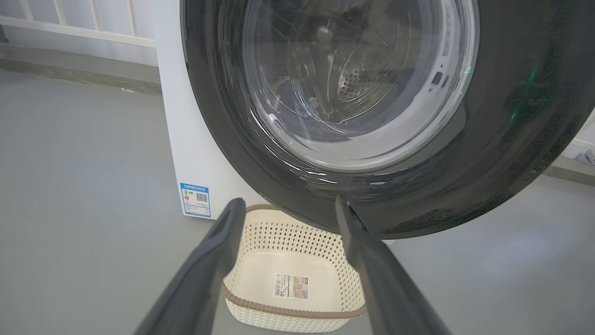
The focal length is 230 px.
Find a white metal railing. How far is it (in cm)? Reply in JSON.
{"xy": [108, 35], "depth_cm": 91.5}
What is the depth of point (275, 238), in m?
0.538
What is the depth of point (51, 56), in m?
0.959
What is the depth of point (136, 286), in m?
0.430
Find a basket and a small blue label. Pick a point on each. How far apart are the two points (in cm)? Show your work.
Basket: pixel (292, 264), depth ≈ 53.0 cm
Small blue label: pixel (195, 193), depth ≈ 52.0 cm
Offset across the image ≈ 27.8 cm
Depth offset = 53.0 − 52.0 = 1.0 cm
Straight-line distance = √(offset across the image² + depth offset²) = √(27.8² + 1.0²) = 27.8 cm
